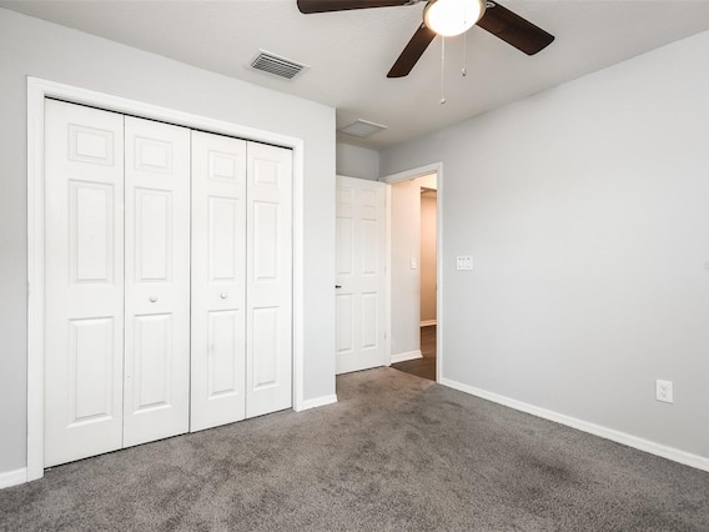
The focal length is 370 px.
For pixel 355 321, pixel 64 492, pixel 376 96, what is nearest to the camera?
pixel 64 492

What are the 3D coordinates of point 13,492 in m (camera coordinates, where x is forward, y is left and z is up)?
(1.79, 1.69, -1.12)

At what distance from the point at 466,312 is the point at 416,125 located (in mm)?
1815

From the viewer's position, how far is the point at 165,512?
1.66 metres

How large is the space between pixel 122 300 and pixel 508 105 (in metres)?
3.17

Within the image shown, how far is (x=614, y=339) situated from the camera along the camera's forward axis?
242 centimetres

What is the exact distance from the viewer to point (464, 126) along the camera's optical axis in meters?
3.37

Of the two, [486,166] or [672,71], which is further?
[486,166]

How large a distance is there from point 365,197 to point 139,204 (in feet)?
7.61

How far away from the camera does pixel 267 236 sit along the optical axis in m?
2.78

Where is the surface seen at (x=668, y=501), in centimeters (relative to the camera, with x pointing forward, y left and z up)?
(179, -151, -113)

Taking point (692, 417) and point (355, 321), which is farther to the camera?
point (355, 321)

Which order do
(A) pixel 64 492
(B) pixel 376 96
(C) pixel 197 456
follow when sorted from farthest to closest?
1. (B) pixel 376 96
2. (C) pixel 197 456
3. (A) pixel 64 492

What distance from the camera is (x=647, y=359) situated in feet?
7.51

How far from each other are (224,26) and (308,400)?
2.57 metres

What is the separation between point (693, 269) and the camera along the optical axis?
2.12m

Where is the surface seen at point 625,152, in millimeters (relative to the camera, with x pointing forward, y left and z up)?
(2383, -1740, 725)

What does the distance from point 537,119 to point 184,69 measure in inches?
101

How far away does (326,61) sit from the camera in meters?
2.36

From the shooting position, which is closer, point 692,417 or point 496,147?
point 692,417

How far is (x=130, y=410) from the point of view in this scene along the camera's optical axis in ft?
7.34

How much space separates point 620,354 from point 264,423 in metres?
2.44

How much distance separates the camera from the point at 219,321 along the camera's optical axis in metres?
2.57
